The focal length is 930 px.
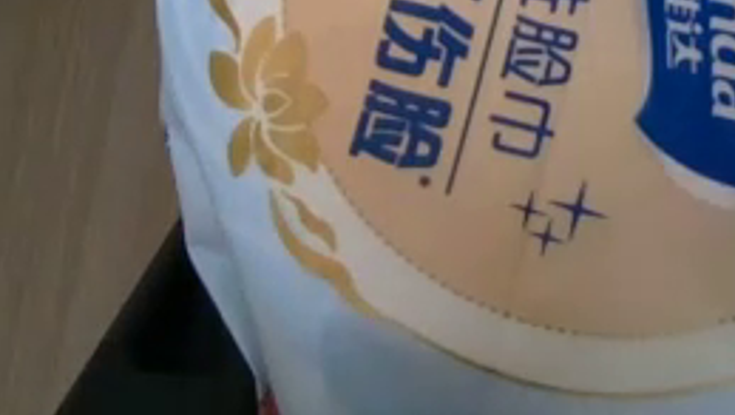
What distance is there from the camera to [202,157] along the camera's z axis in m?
0.077

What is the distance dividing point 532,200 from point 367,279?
15 millimetres

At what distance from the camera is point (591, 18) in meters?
0.065

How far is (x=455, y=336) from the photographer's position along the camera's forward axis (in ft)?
0.239

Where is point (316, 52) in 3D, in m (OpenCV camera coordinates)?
(-0.004, -0.012, 0.071)

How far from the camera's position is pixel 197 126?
0.077 m

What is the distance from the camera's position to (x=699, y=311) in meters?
0.067

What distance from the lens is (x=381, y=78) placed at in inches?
2.73

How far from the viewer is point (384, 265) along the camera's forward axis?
2.88 inches

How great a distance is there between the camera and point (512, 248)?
0.070 m

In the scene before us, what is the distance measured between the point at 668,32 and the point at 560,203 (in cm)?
1.5

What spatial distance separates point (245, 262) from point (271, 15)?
2.0cm

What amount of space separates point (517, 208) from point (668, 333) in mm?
15

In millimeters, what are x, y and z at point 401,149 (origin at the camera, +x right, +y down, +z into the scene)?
(3, -5, 70)

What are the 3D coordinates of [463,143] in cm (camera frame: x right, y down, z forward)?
(0.7, -0.5, 6.9)

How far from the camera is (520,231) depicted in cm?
7.0

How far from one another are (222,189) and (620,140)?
32 mm

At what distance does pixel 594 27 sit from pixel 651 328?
0.023m
